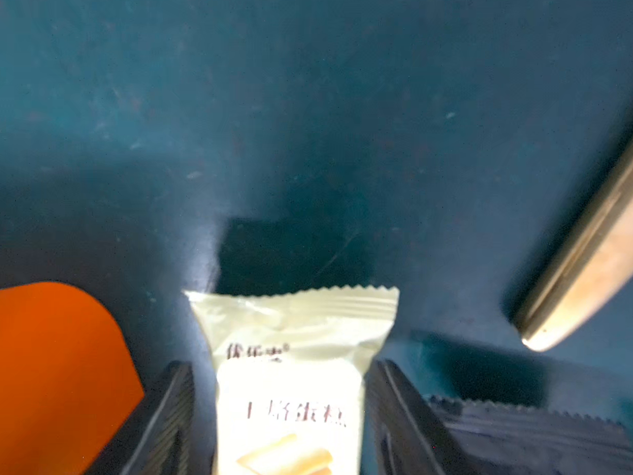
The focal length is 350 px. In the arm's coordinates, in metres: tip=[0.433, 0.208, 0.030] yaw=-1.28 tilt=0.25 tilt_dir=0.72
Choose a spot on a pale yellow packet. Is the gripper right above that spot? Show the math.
Pale yellow packet: at (288, 422)
Where the gripper would land: (284, 391)
Gap right in the picture: about 0.001 m
Gap up in the picture: about -0.010 m
Picture right, in the arm's axes = (cos(yaw), sin(yaw)) = (cos(-1.28), sin(-1.28)) = (0.287, -0.958)
Picture up, in the arm's axes = (-sin(yaw), cos(yaw)) = (0.958, 0.287)
Move = gap right * picture right + gap up * picture up = 0.001 * (0.287, -0.958) + (-0.010) * (0.958, 0.287) = (-0.009, -0.004) m
Target = tip + move = (0.433, 0.208) + (-0.009, -0.004) = (0.424, 0.204) m
Distance to move = sqrt((-0.009)^2 + (-0.004)^2) = 0.010 m
Lined up (within 0.02 m)? 0.010 < 0.02, so yes
